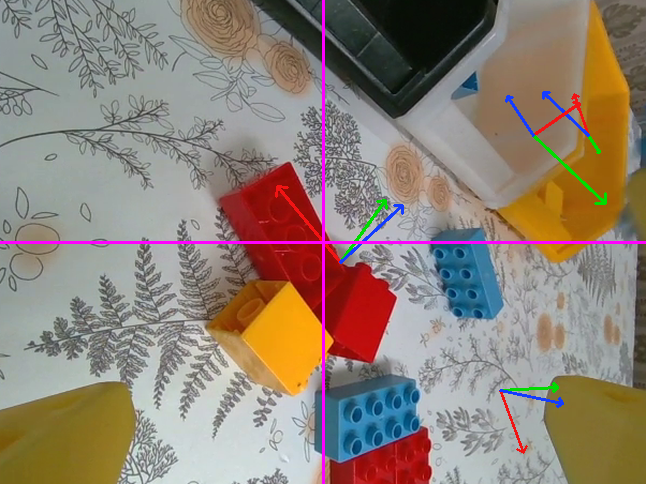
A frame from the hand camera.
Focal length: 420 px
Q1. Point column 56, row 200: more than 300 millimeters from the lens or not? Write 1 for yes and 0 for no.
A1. 0

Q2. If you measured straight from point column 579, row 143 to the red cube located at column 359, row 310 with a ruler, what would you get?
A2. 206 millimeters

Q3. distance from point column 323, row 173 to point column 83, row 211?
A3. 122 millimeters

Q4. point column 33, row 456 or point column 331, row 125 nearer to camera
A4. Point column 33, row 456

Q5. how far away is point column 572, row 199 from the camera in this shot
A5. 381 millimeters

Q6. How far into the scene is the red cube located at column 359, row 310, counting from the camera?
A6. 204 millimeters

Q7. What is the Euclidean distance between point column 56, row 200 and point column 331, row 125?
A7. 145 millimeters

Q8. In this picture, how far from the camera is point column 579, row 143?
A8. 284 millimeters

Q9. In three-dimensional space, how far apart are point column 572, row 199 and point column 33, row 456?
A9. 426 millimeters

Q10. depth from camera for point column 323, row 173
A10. 235 millimeters

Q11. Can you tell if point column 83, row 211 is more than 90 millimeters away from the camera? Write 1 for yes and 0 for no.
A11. 1

